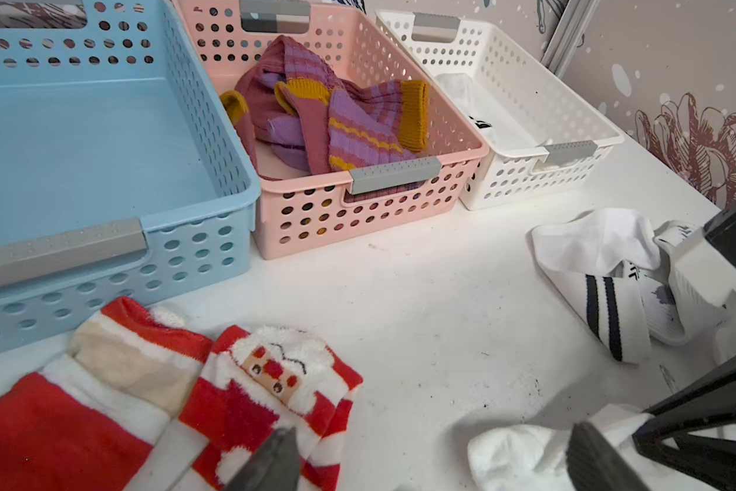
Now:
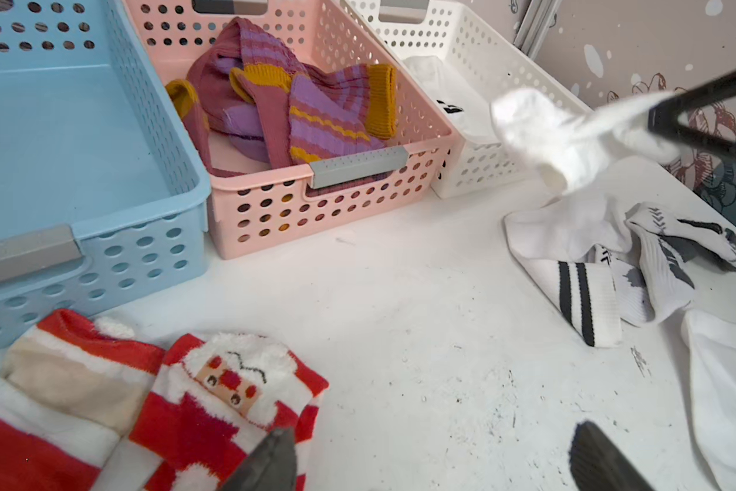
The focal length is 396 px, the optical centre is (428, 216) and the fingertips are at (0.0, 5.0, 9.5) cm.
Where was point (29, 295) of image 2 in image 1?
[98, 282]
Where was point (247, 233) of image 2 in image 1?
[288, 235]
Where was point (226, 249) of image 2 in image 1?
[268, 250]
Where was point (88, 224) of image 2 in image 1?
[153, 217]
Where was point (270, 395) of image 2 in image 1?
[310, 386]
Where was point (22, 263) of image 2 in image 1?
[96, 251]
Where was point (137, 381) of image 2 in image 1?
[186, 367]
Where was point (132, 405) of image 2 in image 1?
[182, 389]
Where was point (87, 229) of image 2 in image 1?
[152, 223]
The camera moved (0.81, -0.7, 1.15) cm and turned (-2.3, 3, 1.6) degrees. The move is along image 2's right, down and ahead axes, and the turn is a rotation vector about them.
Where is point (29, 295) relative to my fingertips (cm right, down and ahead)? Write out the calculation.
Same point in image 1: (98, 282)
Lens distortion: small
Without the rotation = (98, 282) rotated by (2.3, -3, -1.6) degrees = (65, 278)
Disparity in x = 65 - 29 = 36 px
Pixels from centre = 65 - 428 = -363 px
Depth = (focal length × move right - pixels from centre × move ahead) / disparity = (396 × 0.81 - (-363) × 1.15) / 36 = (320.76 - (-417.45)) / 36 = 738.21 / 36 = 20.5 cm
Right of the camera ≈ -20.7 cm
Down from the camera ≈ 3.9 cm
From the fingertips = (right, down, depth) - fingertips = (-20.7, 3.9, 20.5) - (0.0, 5.0, 9.5) = (-20.7, -1.1, 11.0) cm
Would closing now pinch that exact spot? no
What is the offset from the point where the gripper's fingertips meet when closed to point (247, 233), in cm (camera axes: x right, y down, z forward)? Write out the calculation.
Same point in image 1: (288, 235)
Lens distortion: small
Without the rotation = (288, 235) rotated by (2.3, -3, -1.6) degrees = (265, 224)
Disparity in x = 265 - 247 = 18 px
Pixels from centre = 265 - 428 = -163 px
Depth = (focal length × move right - pixels from centre × move ahead) / disparity = (396 × 0.81 - (-163) × 1.15) / 18 = (320.76 - (-187.45)) / 18 = 508.21 / 18 = 28.2 cm
Right of the camera = (x - centre x) × depth / focal length = (247 - 428) × 28.2 / 396 = -12.9 cm
Down from the camera = (y - centre y) × depth / focal length = (233 - 216) × 28.2 / 396 = 1.2 cm
From the fingertips = (right, down, depth) - fingertips = (-12.9, 1.2, 28.2) - (0.0, 5.0, 9.5) = (-12.9, -3.8, 18.7) cm
Would closing now pinch that exact spot? no
